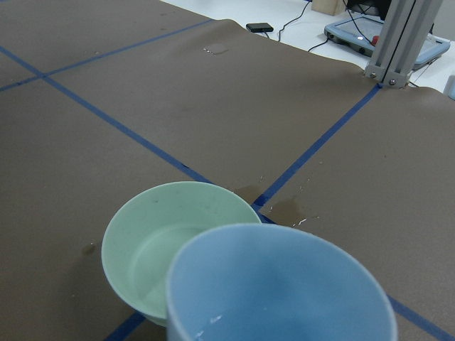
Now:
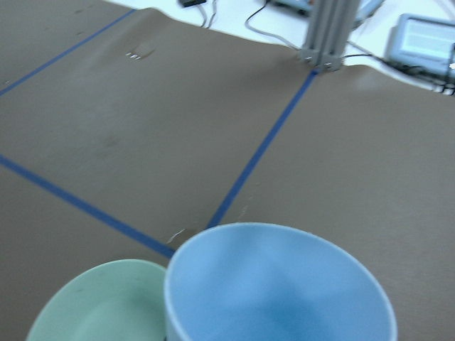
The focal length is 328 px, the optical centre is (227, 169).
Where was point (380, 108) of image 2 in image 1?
[443, 123]
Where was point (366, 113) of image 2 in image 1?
[429, 125]
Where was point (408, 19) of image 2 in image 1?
out of view
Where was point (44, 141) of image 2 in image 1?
[124, 99]
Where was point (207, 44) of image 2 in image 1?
[278, 52]
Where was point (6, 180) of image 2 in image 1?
[87, 121]
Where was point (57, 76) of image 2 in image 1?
[141, 55]
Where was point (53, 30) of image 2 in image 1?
[141, 23]
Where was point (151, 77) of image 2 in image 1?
[225, 68]
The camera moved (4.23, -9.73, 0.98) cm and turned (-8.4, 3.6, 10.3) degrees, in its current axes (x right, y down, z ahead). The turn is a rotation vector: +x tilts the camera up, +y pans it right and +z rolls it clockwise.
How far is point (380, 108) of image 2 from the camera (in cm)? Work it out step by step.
In image 1: (443, 123)
Lens distortion: small
With the camera's turn undone = (443, 123) rotated by (8.4, -3.6, -10.3) degrees = (407, 39)
Disparity in y = 39 − 108 = -69 px
Pixels from centre = 39 − 169 = -130 px
Depth = (focal length × move down − pixels from centre × move ahead) / disparity = (328 × (-9.73) − (-130) × 0.98) / (-69) = (-3191.44 − (-127.4)) / (-69) = -3064.04 / (-69) = 44.4 cm
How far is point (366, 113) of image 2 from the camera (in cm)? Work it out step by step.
In image 1: (429, 125)
Lens distortion: small
With the camera's turn undone = (429, 125) rotated by (8.4, -3.6, -10.3) degrees = (393, 43)
Disparity in y = 43 − 113 = -70 px
Pixels from centre = 43 − 169 = -126 px
Depth = (focal length × move down − pixels from centre × move ahead) / disparity = (328 × (-9.73) − (-126) × 0.98) / (-70) = (-3191.44 − (-123.48)) / (-70) = -3067.96 / (-70) = 43.8 cm
